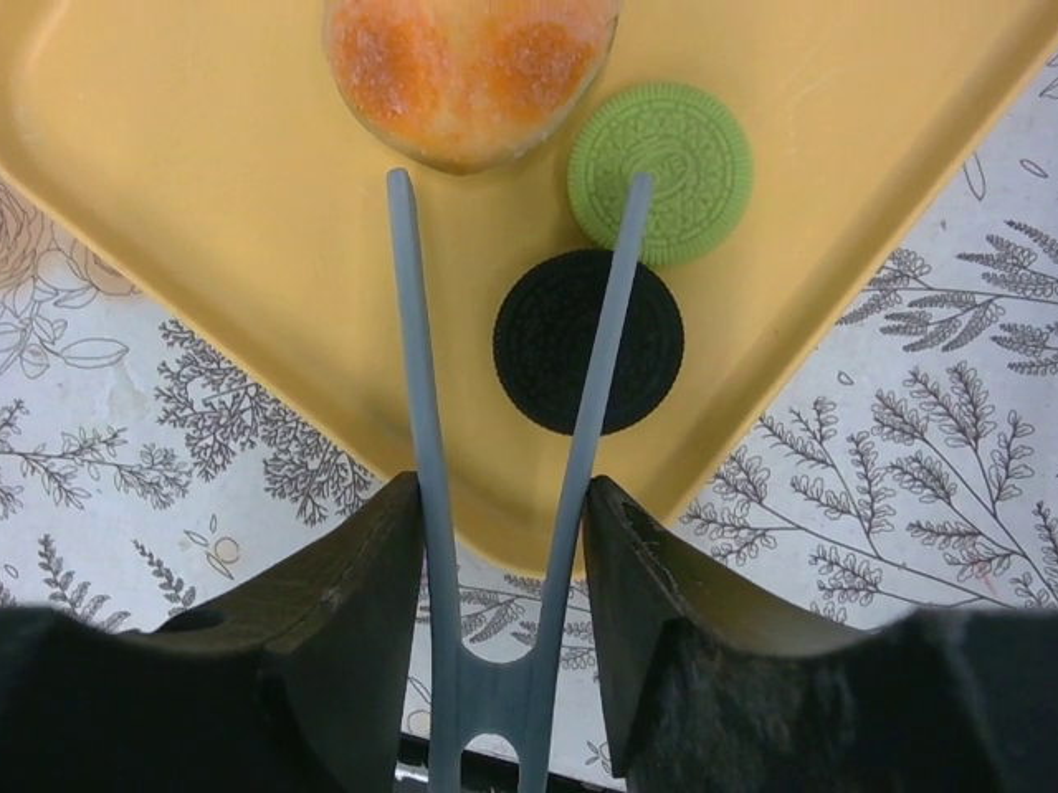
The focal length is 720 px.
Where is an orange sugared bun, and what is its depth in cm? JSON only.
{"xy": [463, 73], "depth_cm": 15.1}
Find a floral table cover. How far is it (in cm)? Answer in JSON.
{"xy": [55, 463], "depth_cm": 20.6}
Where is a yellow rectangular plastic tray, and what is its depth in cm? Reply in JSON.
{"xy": [167, 124], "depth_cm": 19.3}
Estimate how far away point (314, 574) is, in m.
0.091
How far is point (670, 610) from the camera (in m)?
0.078
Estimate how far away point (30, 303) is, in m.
0.204
